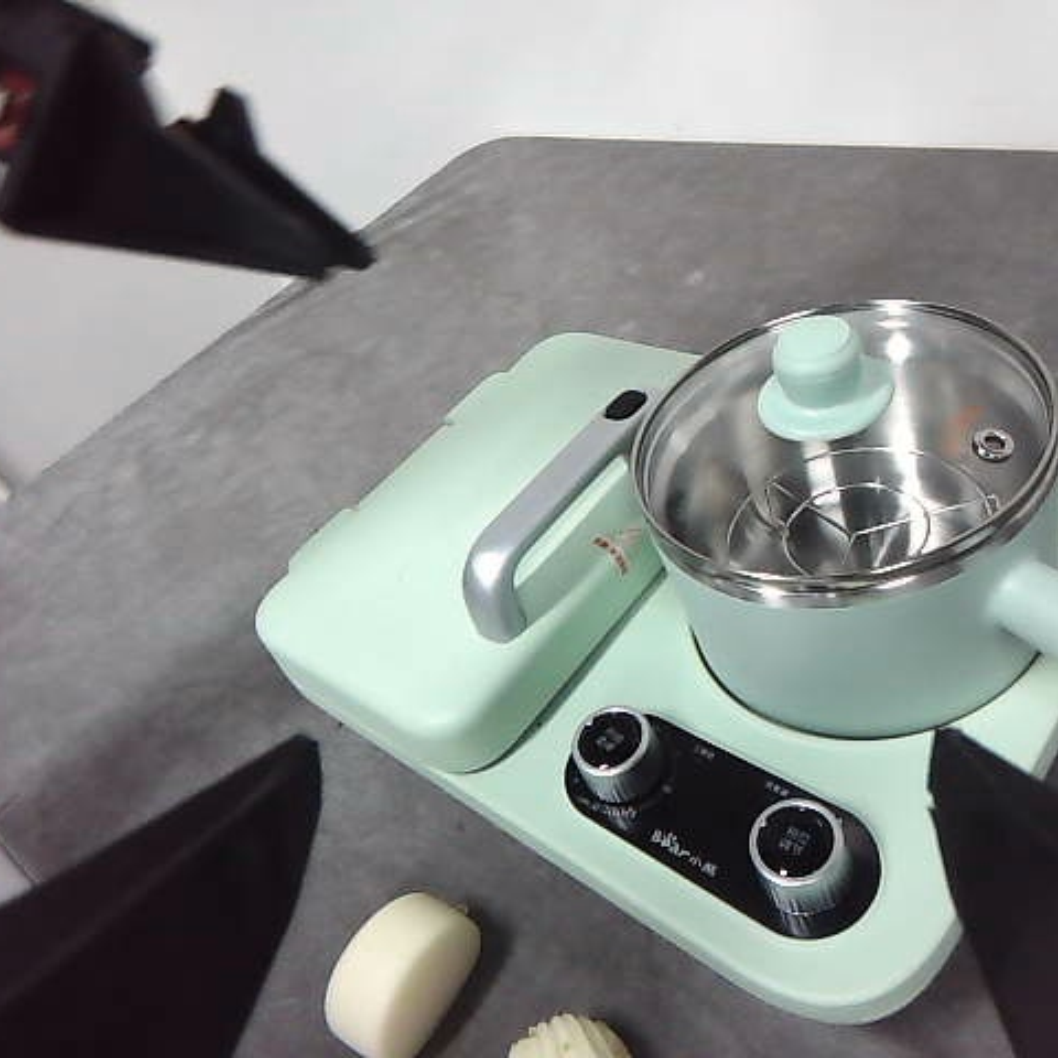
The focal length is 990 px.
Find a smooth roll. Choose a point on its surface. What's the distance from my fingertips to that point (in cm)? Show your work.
Where the fingertips would meet: pixel (631, 764), depth ≈ 12.3 cm
Smooth roll: pixel (402, 970), depth ≈ 38.6 cm
Forward = object depth − fingertip depth = 38.6 − 12.3 = 26.3 cm
Right of the fingertips ≈ -8.7 cm
Down from the fingertips ≈ 14.3 cm
Straight-line distance = √(forward² + right² + down²) = √(26.3² + (-8.7)² + 14.3²) = 31.2 cm
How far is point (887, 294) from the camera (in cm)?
67.1
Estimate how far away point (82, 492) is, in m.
0.799
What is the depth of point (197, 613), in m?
0.646
